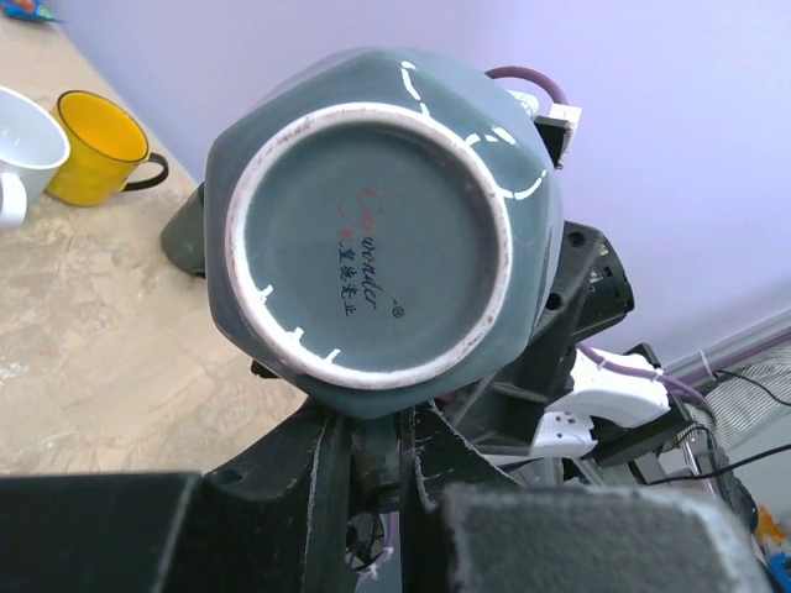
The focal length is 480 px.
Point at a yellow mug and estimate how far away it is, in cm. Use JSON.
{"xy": [108, 141], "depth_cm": 50.8}
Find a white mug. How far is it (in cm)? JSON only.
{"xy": [33, 142], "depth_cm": 43.5}
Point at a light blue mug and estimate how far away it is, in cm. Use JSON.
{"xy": [386, 216], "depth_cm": 7.6}
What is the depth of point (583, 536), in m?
0.03
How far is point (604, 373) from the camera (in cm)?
42.5
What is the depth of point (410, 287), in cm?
7.9
